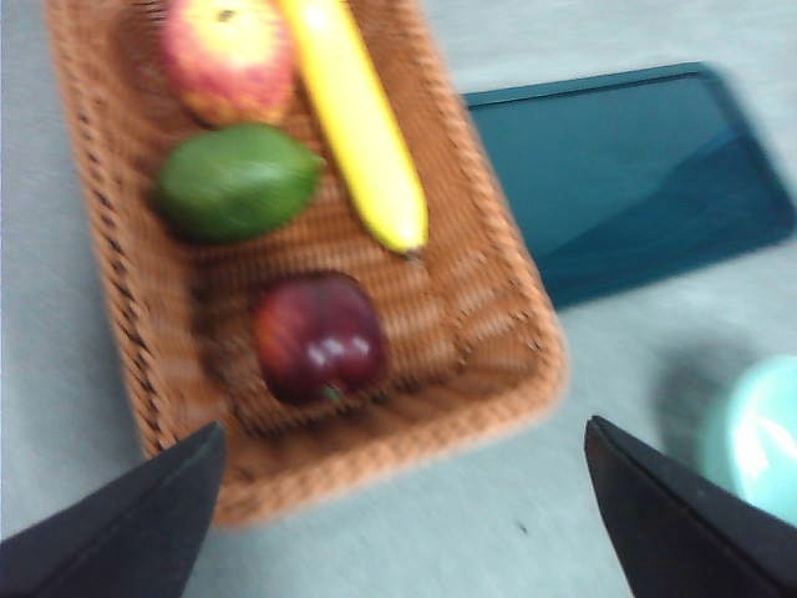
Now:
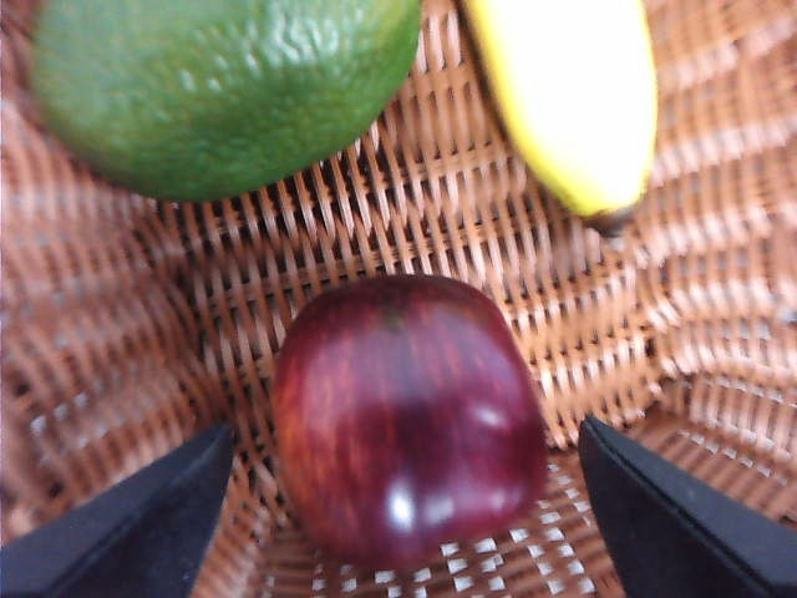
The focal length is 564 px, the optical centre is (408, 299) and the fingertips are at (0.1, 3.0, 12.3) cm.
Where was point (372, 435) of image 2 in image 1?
[304, 326]
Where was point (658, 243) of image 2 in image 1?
[448, 279]
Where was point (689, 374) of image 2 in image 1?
[474, 346]
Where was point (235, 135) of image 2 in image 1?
[241, 206]
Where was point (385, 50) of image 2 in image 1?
[303, 179]
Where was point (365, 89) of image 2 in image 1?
[294, 193]
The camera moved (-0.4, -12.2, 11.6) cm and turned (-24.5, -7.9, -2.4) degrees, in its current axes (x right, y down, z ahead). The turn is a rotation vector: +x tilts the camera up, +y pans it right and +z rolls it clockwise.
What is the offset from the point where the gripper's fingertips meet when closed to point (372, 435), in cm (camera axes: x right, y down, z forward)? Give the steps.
In image 1: (304, 326)
Lens distortion: small
With the camera's turn undone = (304, 326) rotated by (24.5, 7.9, 2.4) degrees = (383, 72)
Parallax in y = 72 − 435 = -363 px
Pixels from centre = 72 − 299 = -227 px
Depth = (focal length × move down − pixels from centre × move ahead) ÷ parallax = (564 × (-12.2) − (-227) × 11.6) ÷ (-363) = (-6880.8 − (-2633.2)) ÷ (-363) = -4247.6 ÷ (-363) = 11.7 cm
Right of the camera = (x − centre x) × depth ÷ focal length = (372 − 408) × 11.7 ÷ 564 = -0.7 cm
Down from the camera = (y − centre y) × depth ÷ focal length = (435 − 299) × 11.7 ÷ 564 = 2.8 cm
Offset = (right, down, depth) − fingertips = (-0.7, 2.8, 11.7) − (0.1, 3.0, 12.3) = (-0.8, -0.2, -0.6) cm
Is that point where the fingertips would close? yes
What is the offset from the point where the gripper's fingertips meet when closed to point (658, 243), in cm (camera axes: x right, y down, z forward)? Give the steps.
In image 1: (448, 279)
Lens distortion: small
With the camera's turn undone = (448, 279) rotated by (24.5, 7.9, 2.4) degrees = (545, 18)
Parallax in y = 18 − 243 = -225 px
Pixels from centre = 18 − 299 = -281 px
Depth = (focal length × move down − pixels from centre × move ahead) ÷ parallax = (564 × (-12.2) − (-281) × 11.6) ÷ (-225) = (-6880.8 − (-3259.6)) ÷ (-225) = -3621.2 ÷ (-225) = 16.1 cm
Right of the camera = (x − centre x) × depth ÷ focal length = (658 − 408) × 16.1 ÷ 564 = 7.1 cm
Down from the camera = (y − centre y) × depth ÷ focal length = (243 − 299) × 16.1 ÷ 564 = -1.6 cm
Offset = (right, down, depth) − fingertips = (7.1, -1.6, 16.1) − (0.1, 3.0, 12.3) = (7.0, -4.6, 3.8) cm
Is that point where the fingertips would close? no
